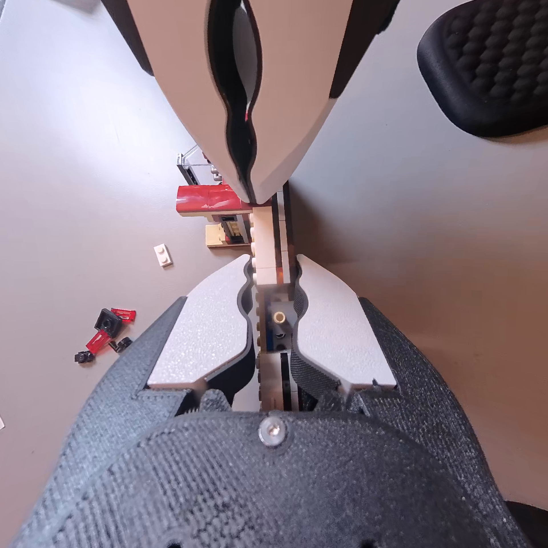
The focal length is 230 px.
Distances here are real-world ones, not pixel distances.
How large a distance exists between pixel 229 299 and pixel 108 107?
22.6 cm

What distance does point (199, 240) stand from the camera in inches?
7.10

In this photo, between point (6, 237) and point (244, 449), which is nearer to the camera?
point (244, 449)

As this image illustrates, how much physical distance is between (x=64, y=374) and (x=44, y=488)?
0.069 meters

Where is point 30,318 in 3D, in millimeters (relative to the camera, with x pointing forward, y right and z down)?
(167, -177, 32)

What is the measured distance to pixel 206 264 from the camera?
0.581ft

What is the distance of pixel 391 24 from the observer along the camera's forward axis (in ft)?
0.722

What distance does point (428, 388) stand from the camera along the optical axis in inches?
2.46

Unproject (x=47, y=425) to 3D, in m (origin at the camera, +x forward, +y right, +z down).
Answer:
(0.155, -0.152, 0.102)

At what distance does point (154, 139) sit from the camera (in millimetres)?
195

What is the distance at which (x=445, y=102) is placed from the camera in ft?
0.656

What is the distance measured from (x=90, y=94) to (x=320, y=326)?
27.6cm

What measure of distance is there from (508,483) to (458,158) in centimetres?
24.3

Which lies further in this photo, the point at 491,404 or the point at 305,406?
the point at 491,404

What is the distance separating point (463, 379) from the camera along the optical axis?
0.166m

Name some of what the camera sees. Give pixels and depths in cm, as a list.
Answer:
- lego model (268, 237): 11.6 cm

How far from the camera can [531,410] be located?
163 millimetres

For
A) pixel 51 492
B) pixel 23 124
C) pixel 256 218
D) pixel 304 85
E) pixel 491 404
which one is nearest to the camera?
pixel 51 492
